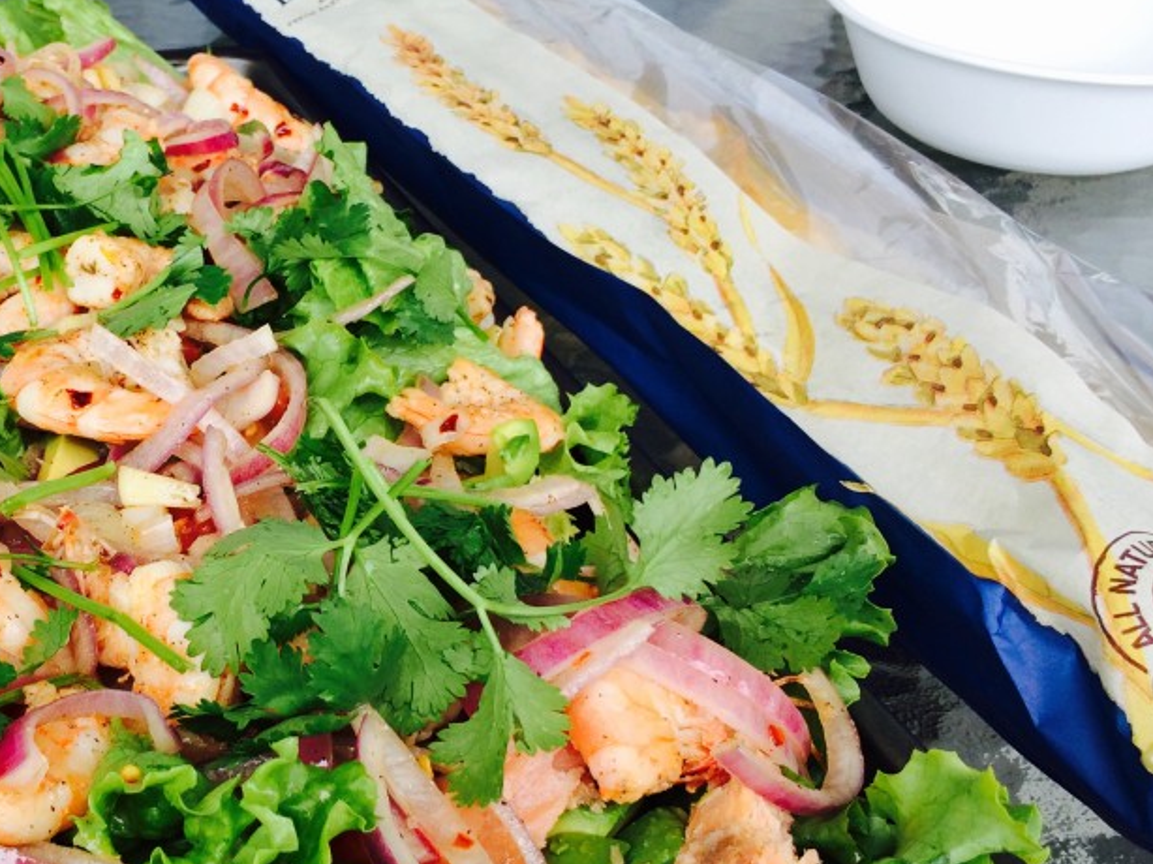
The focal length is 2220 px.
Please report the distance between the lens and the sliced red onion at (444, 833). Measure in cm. 47.8 cm
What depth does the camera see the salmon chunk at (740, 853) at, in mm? 467 mm
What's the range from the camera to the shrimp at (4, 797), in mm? 476 mm
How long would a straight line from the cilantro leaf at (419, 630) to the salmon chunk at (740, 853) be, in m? 0.083 m
